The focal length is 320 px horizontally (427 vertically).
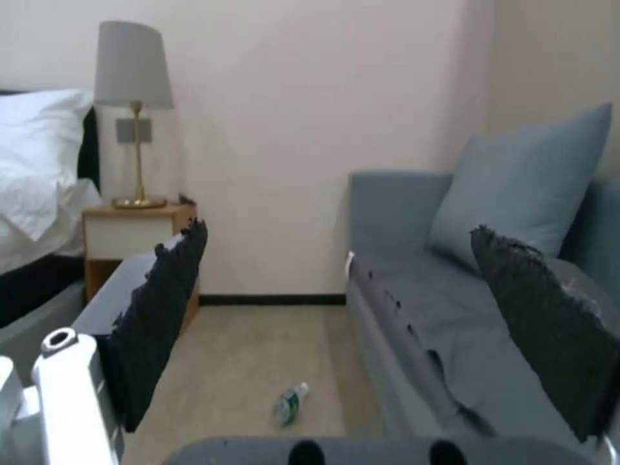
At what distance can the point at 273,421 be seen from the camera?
99.4 cm

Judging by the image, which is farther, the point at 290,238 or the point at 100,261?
the point at 290,238

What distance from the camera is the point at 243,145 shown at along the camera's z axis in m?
1.687

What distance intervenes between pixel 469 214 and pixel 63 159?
69.39 inches

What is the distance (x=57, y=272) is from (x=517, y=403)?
1562 mm

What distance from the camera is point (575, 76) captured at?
120.0 cm

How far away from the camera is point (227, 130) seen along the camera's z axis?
65.91 inches

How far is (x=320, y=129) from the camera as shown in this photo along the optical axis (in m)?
1.694

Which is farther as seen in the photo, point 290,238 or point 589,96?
point 290,238

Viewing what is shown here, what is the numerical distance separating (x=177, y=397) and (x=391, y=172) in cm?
121.4

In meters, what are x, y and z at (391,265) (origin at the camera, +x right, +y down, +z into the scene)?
(0.319, 0.096, 1.242)

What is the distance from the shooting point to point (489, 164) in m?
1.236

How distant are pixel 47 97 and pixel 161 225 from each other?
2.434 feet

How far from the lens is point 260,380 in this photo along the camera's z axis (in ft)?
3.840

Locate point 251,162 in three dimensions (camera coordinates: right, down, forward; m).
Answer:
(-0.318, -0.289, 1.698)

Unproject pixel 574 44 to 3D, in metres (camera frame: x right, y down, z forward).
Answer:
(1.015, -0.544, 1.199)

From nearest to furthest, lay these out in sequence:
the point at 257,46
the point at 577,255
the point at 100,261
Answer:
1. the point at 577,255
2. the point at 100,261
3. the point at 257,46

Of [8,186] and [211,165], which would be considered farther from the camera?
[211,165]

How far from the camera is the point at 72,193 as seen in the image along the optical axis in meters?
1.377

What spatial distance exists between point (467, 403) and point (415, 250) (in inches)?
40.79

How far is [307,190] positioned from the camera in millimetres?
1728

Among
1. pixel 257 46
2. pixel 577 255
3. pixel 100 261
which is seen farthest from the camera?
pixel 257 46

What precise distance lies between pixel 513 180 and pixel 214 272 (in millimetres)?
1437
